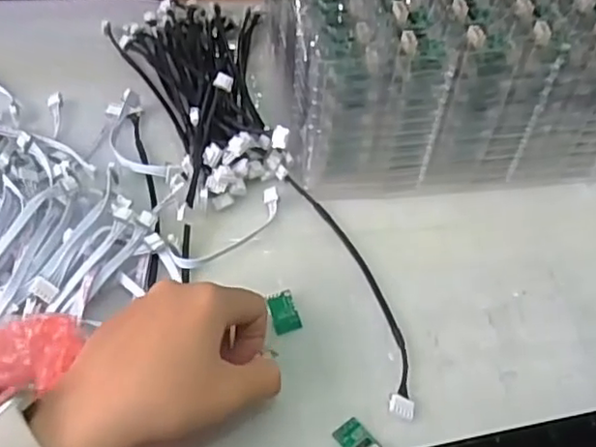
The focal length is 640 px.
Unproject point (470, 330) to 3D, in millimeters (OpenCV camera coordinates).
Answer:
(108, 67, 399)

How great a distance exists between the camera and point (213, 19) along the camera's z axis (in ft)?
1.847

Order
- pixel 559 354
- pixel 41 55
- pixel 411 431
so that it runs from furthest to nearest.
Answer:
1. pixel 41 55
2. pixel 559 354
3. pixel 411 431

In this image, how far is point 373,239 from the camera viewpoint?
1.428 ft

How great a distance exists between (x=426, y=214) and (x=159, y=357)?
243 mm

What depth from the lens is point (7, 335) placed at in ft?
1.039

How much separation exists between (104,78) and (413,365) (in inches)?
13.12

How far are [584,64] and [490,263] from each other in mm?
146

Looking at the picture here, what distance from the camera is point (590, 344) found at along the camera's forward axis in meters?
0.397

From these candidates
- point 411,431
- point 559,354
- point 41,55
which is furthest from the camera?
point 41,55

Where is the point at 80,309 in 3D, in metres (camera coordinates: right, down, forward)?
(-0.125, 0.049, 0.365)

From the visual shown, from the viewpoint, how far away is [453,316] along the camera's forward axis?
40.4 cm

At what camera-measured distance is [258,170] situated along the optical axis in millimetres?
458

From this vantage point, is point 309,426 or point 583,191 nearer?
point 309,426

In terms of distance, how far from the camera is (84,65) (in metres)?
0.525

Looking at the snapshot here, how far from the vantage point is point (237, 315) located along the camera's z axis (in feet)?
1.099

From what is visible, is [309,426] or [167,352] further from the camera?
[309,426]

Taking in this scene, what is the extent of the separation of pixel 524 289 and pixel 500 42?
163 millimetres

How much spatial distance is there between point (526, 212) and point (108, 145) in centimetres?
31.2

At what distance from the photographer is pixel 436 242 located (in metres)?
0.442

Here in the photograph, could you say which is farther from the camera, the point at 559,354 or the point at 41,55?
the point at 41,55

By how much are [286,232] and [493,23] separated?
197 mm

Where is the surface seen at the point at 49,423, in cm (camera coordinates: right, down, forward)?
(-10.0, 8.1, 25.7)
